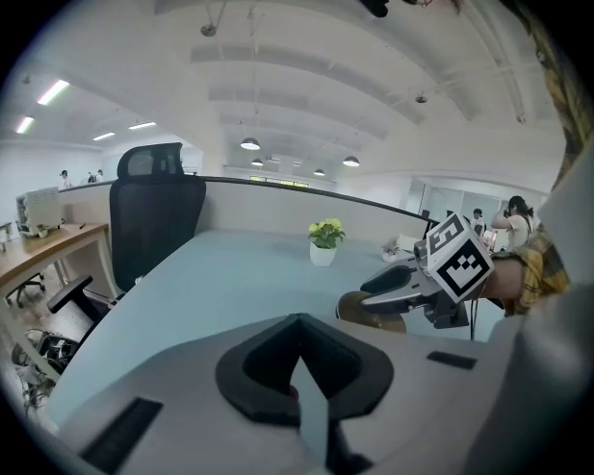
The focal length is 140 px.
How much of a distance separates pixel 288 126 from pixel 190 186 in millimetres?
4628

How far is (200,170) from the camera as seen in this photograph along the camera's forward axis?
4090 millimetres

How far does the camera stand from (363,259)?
0.586m

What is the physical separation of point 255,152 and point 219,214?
5.545m

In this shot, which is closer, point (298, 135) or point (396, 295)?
point (396, 295)

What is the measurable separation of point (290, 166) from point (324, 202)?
518.3 centimetres

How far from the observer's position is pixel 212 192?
63.1cm

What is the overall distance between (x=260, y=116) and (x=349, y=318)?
5.082 m

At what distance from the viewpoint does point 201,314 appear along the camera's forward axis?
210 millimetres

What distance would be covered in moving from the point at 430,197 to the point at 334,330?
5391 mm

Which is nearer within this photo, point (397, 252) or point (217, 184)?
point (397, 252)

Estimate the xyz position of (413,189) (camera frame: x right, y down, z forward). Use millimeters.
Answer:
(3594, -1494, 3681)

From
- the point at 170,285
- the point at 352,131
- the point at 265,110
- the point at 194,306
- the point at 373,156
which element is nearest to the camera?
the point at 194,306

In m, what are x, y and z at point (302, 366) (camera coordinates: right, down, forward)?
(0.008, 0.178, 0.159)

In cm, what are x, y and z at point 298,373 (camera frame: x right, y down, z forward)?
(0.2, 18.1, 15.0)

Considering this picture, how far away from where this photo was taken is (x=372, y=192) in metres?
4.381

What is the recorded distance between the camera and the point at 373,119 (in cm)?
297.4

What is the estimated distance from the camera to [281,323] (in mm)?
84

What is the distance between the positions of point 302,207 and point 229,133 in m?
5.429

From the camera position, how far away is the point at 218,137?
420.3cm

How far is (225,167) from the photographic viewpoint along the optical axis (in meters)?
5.089

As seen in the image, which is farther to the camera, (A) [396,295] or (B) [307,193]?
(B) [307,193]

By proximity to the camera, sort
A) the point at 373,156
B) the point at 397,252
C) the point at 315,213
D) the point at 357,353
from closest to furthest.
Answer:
the point at 357,353
the point at 397,252
the point at 315,213
the point at 373,156
